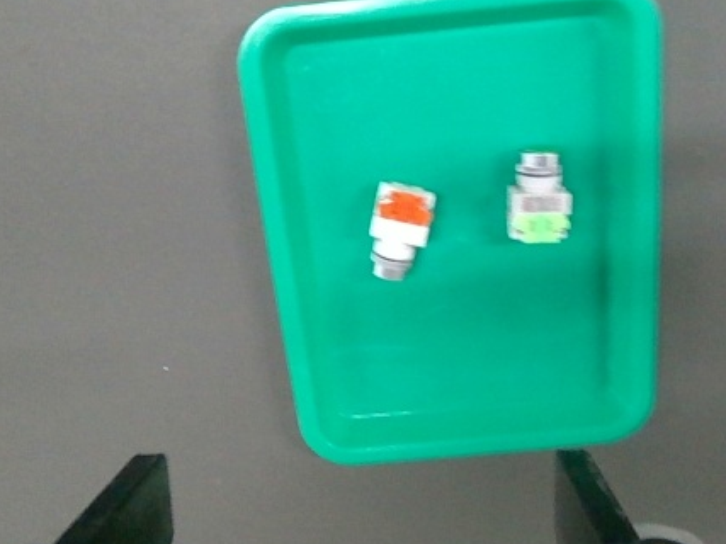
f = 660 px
(1) What's the depth of the green tray at pixel x=453, y=403 in this frame?
(A) 77.7cm
(B) 51.6cm
Solution: B
(2) i need the depth for the spot at x=182, y=152
(A) 46.2cm
(B) 68.4cm
Solution: A
(3) Of the two, the spot at x=184, y=291 and the spot at x=186, y=26, which is closest to the camera?
(A) the spot at x=184, y=291
(B) the spot at x=186, y=26
Solution: B
